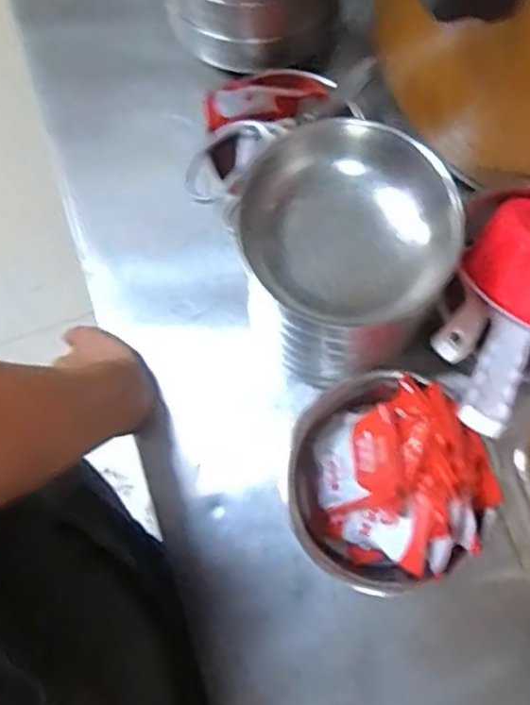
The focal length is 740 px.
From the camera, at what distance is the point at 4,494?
45.5 cm

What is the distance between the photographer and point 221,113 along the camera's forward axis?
0.62m

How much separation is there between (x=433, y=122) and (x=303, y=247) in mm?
211

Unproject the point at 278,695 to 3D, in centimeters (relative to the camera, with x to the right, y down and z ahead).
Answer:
(1.2, 25.8, 58.7)

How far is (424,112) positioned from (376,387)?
0.24m

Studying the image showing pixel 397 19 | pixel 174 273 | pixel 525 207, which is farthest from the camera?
pixel 174 273

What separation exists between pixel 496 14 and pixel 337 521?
38.1 centimetres

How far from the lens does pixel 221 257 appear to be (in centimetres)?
66.6

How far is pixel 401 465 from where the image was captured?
1.763ft

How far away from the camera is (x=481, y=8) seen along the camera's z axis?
1.325 ft

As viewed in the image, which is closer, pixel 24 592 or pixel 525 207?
pixel 24 592

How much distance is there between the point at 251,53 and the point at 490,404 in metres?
0.38

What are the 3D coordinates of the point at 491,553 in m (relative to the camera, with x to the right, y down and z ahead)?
(0.177, 0.155, 0.581)

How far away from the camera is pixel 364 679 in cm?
58.4

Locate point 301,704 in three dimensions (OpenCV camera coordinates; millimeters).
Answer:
(29, 264, 584)

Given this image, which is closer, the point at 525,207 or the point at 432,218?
the point at 432,218

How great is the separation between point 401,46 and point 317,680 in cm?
52.1

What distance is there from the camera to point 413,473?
0.53 meters

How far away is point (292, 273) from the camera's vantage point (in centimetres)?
50.2

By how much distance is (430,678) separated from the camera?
0.58 meters

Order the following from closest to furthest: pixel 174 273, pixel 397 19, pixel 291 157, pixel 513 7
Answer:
pixel 513 7
pixel 291 157
pixel 397 19
pixel 174 273

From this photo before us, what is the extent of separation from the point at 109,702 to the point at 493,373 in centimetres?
31.6

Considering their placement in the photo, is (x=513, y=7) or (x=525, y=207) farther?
(x=525, y=207)
